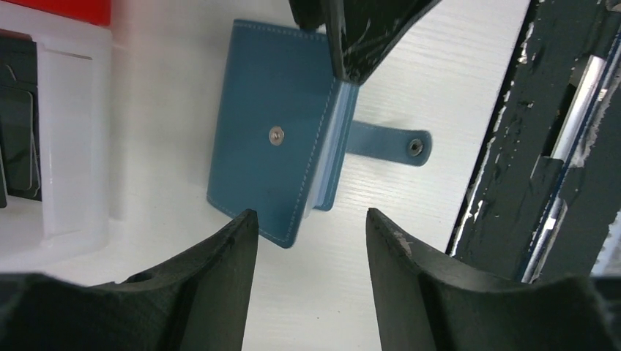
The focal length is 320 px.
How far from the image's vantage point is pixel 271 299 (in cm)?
22.9

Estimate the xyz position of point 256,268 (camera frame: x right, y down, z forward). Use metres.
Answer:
(-0.041, 0.065, 0.223)

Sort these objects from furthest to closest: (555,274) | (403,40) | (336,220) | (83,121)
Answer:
1. (555,274)
2. (336,220)
3. (403,40)
4. (83,121)

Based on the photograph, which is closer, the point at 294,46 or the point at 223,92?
the point at 294,46

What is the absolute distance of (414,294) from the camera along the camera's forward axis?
0.08 meters

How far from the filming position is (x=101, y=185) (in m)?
0.17

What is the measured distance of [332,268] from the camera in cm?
22.8

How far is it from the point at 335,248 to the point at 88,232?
14.9 centimetres

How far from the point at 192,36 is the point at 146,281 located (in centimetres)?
15.7

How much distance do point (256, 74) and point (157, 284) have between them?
0.388 ft

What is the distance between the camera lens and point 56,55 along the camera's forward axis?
0.469 feet

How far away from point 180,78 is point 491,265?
25.1 cm

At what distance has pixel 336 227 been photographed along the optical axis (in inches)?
8.66

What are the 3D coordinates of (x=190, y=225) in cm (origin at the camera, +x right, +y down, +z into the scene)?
(-8.3, 3.3, 21.1)

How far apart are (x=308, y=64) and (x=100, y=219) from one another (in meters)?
0.14

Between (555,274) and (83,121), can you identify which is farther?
(555,274)

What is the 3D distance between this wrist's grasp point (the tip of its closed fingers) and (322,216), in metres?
0.07

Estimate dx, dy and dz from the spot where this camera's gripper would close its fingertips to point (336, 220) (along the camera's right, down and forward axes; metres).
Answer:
(0.016, 0.012, 0.070)

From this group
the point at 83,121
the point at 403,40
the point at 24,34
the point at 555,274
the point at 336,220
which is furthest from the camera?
the point at 555,274

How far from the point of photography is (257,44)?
0.523 feet

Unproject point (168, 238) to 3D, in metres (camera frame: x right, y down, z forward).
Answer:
(-0.099, 0.041, 0.211)

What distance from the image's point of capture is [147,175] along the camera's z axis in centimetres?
20.0

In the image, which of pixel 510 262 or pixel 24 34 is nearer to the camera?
pixel 24 34

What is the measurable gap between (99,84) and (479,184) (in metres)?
0.24

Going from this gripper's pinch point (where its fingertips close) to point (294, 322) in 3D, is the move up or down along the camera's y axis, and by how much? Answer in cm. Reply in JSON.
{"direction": "down", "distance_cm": 9.1}

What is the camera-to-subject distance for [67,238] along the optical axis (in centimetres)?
16.4

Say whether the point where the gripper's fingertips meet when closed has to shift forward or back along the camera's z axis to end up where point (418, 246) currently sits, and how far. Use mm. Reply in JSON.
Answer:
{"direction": "back", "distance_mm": 50}
